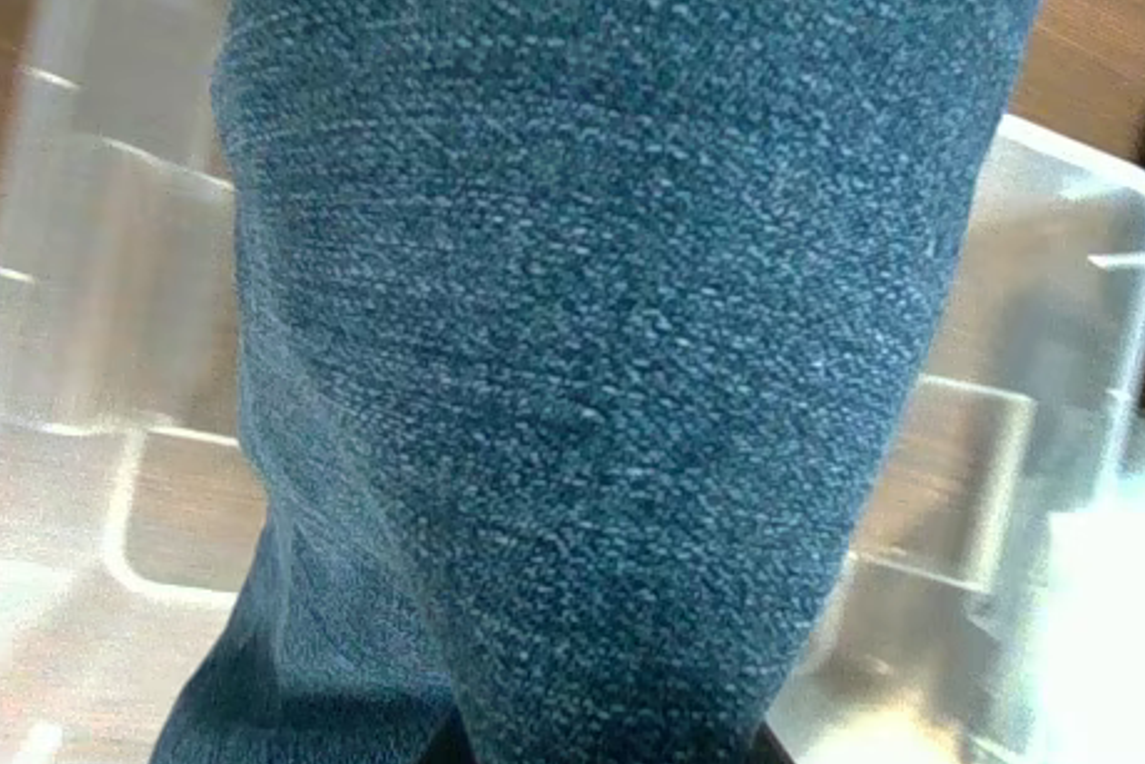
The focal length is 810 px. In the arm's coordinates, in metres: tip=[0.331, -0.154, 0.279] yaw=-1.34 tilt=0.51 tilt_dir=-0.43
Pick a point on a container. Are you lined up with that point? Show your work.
Container: at (98, 491)
Where the gripper would land: (403, 440)
Error right in the picture ≈ -0.121 m
Error up in the picture ≈ -0.017 m
Picture right, in the arm's axes = (cos(yaw), sin(yaw)) = (cos(-1.34), sin(-1.34)) = (0.229, -0.973)
Picture up, in the arm's axes = (-sin(yaw), cos(yaw)) = (0.973, 0.229)
Move = error right × picture right + error up × picture up = -0.121 × (0.229, -0.973) + (-0.017) × (0.973, 0.229) = (-0.044, 0.114) m
Target = tip + move = (0.331, -0.154) + (-0.044, 0.114) = (0.287, -0.040) m
Distance to move = √((-0.044)² + 0.114²) = 0.122 m
Lined up (within 0.02 m)? 0.122 ≥ 0.02, so no
